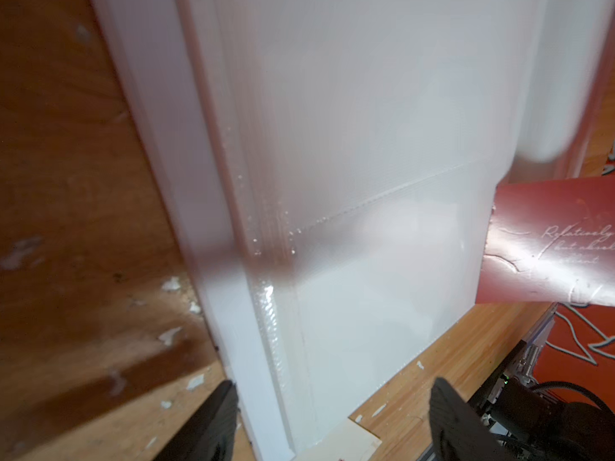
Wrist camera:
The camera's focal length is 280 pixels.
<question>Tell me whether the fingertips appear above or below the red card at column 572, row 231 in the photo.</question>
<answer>below</answer>
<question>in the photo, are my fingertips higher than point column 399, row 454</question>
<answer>yes</answer>
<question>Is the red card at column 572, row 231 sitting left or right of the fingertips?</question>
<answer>right</answer>
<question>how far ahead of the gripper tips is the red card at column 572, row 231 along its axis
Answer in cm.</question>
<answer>10.0 centimetres</answer>
